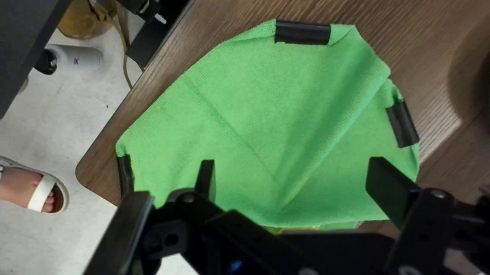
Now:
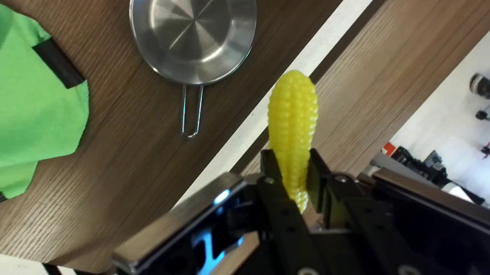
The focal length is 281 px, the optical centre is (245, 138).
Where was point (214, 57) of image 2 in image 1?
out of view
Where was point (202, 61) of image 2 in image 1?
out of view
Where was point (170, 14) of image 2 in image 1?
out of view
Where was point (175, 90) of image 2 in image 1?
out of view
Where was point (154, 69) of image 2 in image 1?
out of view
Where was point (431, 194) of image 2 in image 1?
on the gripper
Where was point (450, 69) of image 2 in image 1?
out of view
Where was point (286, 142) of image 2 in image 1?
out of view
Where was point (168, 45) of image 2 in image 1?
out of view
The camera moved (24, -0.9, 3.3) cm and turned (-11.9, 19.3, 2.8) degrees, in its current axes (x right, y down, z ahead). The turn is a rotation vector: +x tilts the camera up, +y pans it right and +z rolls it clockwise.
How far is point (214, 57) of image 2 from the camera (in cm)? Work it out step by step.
Same point in image 1: out of view, so can't triangulate
Depth ≈ 33.3 cm
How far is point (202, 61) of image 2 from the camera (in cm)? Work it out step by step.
Same point in image 1: out of view, so can't triangulate
Depth ≈ 33.0 cm
